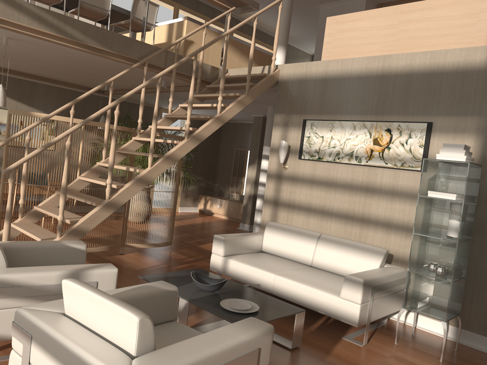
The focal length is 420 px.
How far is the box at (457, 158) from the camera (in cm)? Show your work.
Opposite edges: (436, 156), (474, 159)
Real span ≈ 31.9 cm
Span in pixels = sqrt((474 - 436)^2 + (159 - 156)^2) = 38 px
Distance = focal length * real span / span in pixels = 420 * 31.9 / 38 = 352.6 cm
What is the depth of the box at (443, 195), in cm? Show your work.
Opposite edges: (427, 193), (463, 198)
Real span ≈ 30.4 cm
Span in pixels = sqrt((463 - 427)^2 + (198 - 193)^2) = 36 px
Distance = focal length * real span / span in pixels = 420 * 30.4 / 36 = 354.7 cm
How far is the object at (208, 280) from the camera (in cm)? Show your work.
Opposite edges: (190, 274), (227, 280)
Real span ≈ 30.5 cm
Span in pixels = sqrt((227 - 190)^2 + (280 - 274)^2) = 37 px
Distance = focal length * real span / span in pixels = 420 * 30.5 / 37 = 346.2 cm
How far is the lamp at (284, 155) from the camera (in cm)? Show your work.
Opposite edges: (285, 141), (284, 169)
Real span ≈ 34.6 cm
Span in pixels = sqrt((285 - 284)^2 + (169 - 141)^2) = 28 px
Distance = focal length * real span / span in pixels = 420 * 34.6 / 28 = 519.0 cm
